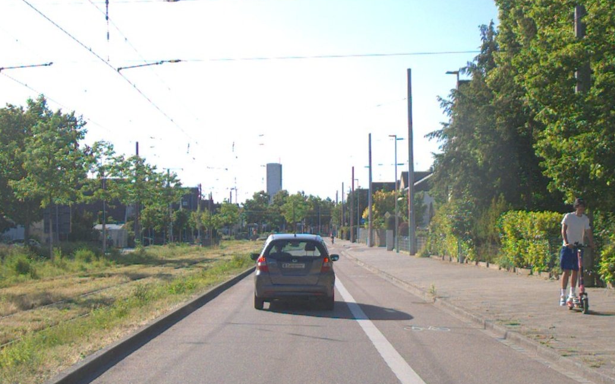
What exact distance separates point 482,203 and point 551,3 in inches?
835

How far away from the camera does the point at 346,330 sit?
14994 millimetres

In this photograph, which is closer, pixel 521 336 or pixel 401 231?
pixel 521 336

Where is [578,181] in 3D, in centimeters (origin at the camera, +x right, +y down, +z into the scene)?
(599, -22, 2123)

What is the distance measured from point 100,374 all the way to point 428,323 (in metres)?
7.26

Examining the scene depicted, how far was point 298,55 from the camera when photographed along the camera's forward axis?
24.7 m

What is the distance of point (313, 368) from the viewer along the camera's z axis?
1082 centimetres

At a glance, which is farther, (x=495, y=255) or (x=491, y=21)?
(x=491, y=21)

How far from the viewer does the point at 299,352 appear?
12191mm

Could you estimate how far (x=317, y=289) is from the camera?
61.7ft

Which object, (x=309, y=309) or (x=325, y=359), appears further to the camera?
(x=309, y=309)

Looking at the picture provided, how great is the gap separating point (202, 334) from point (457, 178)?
31.5 m

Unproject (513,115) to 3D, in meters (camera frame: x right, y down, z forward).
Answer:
(7.93, -2.80, 36.96)

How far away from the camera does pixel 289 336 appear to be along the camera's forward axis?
13962 millimetres

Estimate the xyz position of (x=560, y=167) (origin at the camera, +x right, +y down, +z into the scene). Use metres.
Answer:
(5.42, -0.50, 20.55)

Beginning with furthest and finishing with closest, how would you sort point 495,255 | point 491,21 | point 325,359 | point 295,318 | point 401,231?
point 401,231
point 491,21
point 495,255
point 295,318
point 325,359

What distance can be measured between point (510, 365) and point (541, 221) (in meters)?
19.3

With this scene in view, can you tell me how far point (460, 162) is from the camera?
4321 cm

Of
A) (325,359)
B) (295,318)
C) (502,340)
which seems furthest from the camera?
(295,318)

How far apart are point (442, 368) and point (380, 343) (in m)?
2.55

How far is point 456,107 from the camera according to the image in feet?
138

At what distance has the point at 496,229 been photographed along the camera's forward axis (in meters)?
36.2

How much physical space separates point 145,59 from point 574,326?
14199 millimetres
